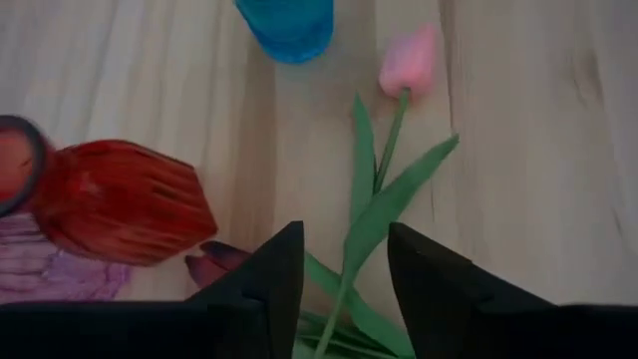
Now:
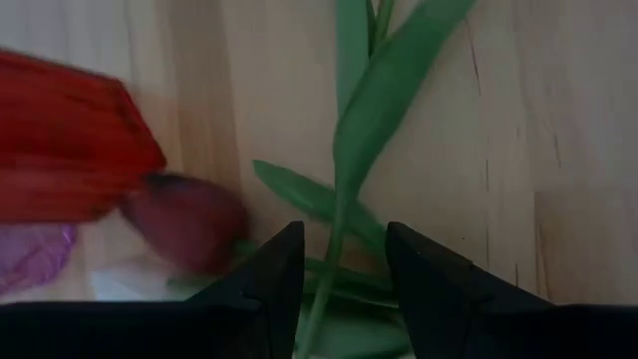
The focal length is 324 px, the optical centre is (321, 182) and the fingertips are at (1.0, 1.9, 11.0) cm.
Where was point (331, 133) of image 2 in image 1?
[342, 239]
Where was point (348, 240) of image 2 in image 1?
[344, 309]
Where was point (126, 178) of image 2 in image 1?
[186, 239]
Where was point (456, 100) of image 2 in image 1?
[420, 227]
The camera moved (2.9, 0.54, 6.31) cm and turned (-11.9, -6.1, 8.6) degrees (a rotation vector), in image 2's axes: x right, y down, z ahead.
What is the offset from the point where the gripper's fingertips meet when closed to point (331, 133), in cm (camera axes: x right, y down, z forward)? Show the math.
Match in image 1: (342, 239)
Lens distortion: small
Corrected for the turn = (342, 239) rotated by (11.9, 6.1, -8.6) degrees = (380, 165)
Disparity in x = 380 − 331 = 49 px
Pixels from centre = 380 − 321 = 59 px
Depth = (focal length × move right − pixels from centre × move ahead) / disparity = (324 × 2.9 − 59 × 6.31) / 49 = (939.6 − 372.29) / 49 = 567.31 / 49 = 11.6 cm
Right of the camera = (x − centre x) × depth / focal length = (331 − 321) × 11.6 / 324 = 0.4 cm
Down from the camera = (y − centre y) × depth / focal length = (133 − 182) × 11.6 / 324 = -1.8 cm
Offset = (right, down, depth) − fingertips = (0.4, -1.8, 11.6) − (1.0, 1.9, 11.0) = (-0.6, -3.7, 0.6) cm
Between the fingers? no
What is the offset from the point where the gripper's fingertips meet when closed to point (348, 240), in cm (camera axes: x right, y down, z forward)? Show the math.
Match in image 1: (344, 309)
Lens distortion: small
Corrected for the turn = (344, 309) rotated by (11.9, 6.1, -8.6) degrees = (390, 231)
Disparity in x = 390 − 348 = 42 px
Pixels from centre = 390 − 321 = 69 px
Depth = (focal length × move right − pixels from centre × move ahead) / disparity = (324 × 2.9 − 69 × 6.31) / 42 = (939.6 − 435.39) / 42 = 504.21 / 42 = 12.0 cm
Right of the camera = (x − centre x) × depth / focal length = (348 − 321) × 12.0 / 324 = 1.0 cm
Down from the camera = (y − centre y) × depth / focal length = (240 − 182) × 12.0 / 324 = 2.1 cm
Offset = (right, down, depth) − fingertips = (1.0, 2.1, 12.0) − (1.0, 1.9, 11.0) = (0.0, 0.2, 1.0) cm
Between the fingers? maybe
